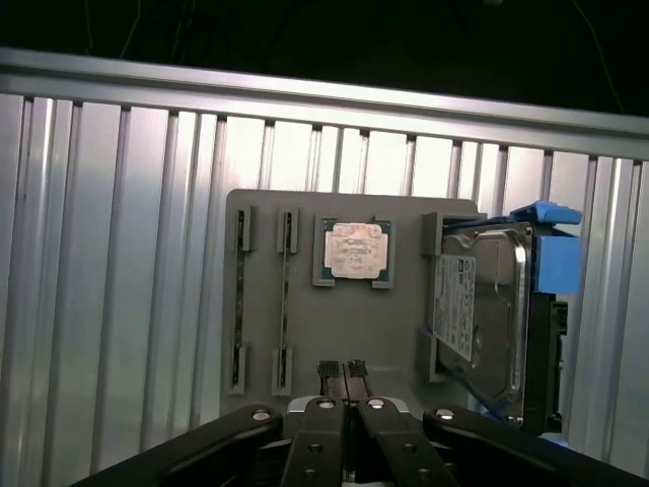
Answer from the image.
- Check which of point [124, 363] and the silver hard drive at [477, 316] is farther from the camera. Reply in plain English.
- Point [124, 363], I'd say.
- Estimate how far from the lens the CPU at [355, 251] is. Answer in mm. Reply in plain English.
- Depth: 313 mm.
- What depth does the camera see point [196, 251] at? Answer in mm. Reply in plain English.
- Approximately 331 mm.
- Estimate the true distance between the silver hard drive at [477, 316] and the CPU at [355, 251]. Answer in mm. Reply in plain English.
- That's roughly 112 mm.
- Along the viewing direction, how far away is point [126, 409]? Answer in mm. Reply in plain English.
- The depth is 331 mm.
